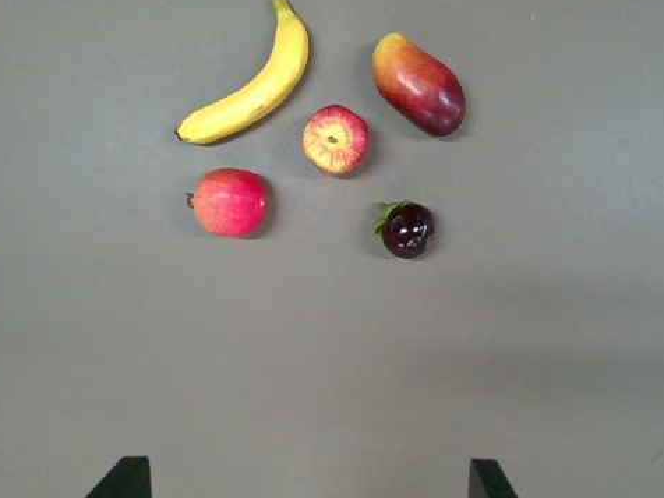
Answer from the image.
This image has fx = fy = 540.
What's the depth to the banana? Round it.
60 centimetres
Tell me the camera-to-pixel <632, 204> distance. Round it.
60 centimetres
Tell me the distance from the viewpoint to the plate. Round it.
Can't see any plate
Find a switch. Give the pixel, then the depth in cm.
Not visible
